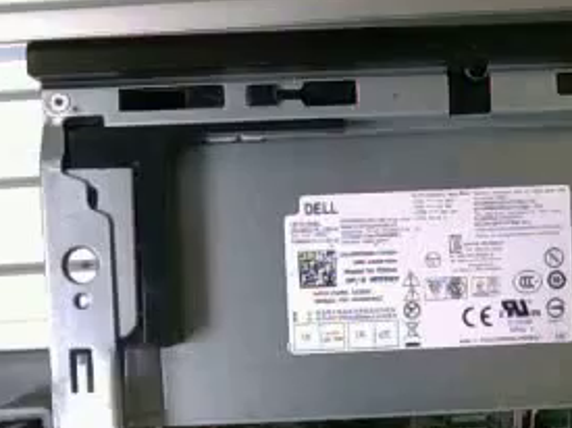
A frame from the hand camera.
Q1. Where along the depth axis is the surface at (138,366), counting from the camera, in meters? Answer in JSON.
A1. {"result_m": 0.219}

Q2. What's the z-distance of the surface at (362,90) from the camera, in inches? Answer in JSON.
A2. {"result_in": 8.5}

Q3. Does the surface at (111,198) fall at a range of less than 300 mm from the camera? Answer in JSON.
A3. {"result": true}

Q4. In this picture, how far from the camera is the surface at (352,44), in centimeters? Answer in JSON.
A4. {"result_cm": 21.7}

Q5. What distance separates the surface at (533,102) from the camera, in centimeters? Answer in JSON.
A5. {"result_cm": 21.5}

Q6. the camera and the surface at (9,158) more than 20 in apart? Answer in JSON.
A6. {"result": false}

